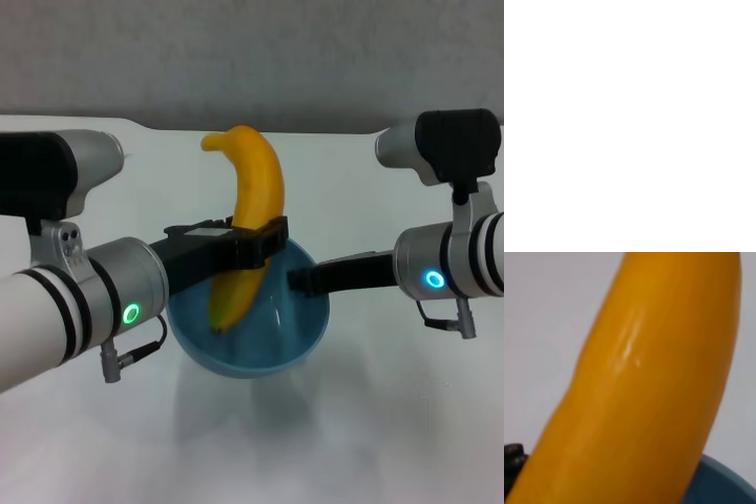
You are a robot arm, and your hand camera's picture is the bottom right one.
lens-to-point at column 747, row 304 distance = 464 millimeters
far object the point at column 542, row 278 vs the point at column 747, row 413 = the point at column 542, row 278
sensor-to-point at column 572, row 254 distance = 671 millimeters
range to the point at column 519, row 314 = 612 millimeters
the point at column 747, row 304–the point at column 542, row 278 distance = 288 millimeters
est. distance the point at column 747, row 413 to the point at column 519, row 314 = 331 millimeters
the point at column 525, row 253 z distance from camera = 719 millimeters
